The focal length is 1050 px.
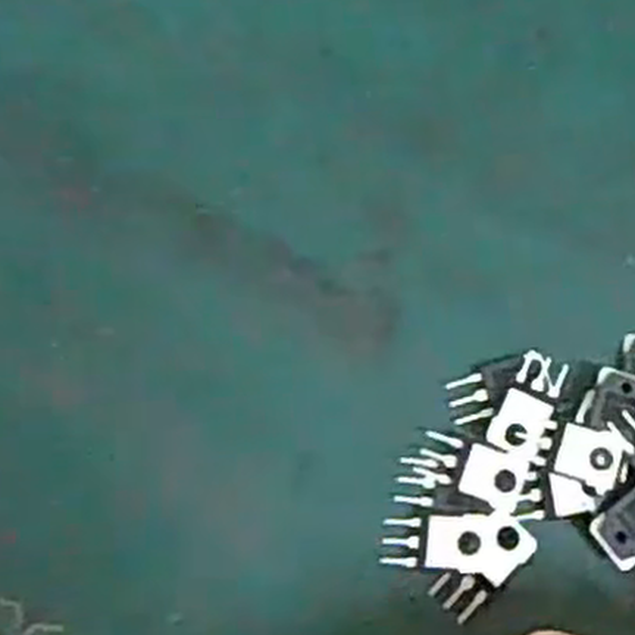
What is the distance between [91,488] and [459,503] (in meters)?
0.11

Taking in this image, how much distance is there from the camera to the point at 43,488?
328 millimetres

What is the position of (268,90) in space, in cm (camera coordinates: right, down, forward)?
(-1.6, -7.6, 35.1)

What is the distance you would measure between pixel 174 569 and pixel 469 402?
3.80 inches

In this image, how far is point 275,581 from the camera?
31.5 centimetres

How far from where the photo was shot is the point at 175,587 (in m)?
0.32

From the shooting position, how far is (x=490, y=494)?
0.30 m

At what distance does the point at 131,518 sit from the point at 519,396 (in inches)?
4.63

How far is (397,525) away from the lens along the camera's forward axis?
310mm

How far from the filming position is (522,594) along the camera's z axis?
0.30 m

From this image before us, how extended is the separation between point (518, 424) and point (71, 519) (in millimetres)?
131

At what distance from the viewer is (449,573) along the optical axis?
30.5cm

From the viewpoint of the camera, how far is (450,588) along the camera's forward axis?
1.002 feet

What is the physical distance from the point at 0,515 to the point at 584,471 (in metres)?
0.17

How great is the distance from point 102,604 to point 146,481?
3.5 cm

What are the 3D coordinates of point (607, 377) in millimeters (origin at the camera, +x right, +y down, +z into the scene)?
(85, 18, 306)

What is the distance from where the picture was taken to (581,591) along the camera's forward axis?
11.90 inches

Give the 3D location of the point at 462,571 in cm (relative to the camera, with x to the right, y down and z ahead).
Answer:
(4.1, 7.0, 30.3)
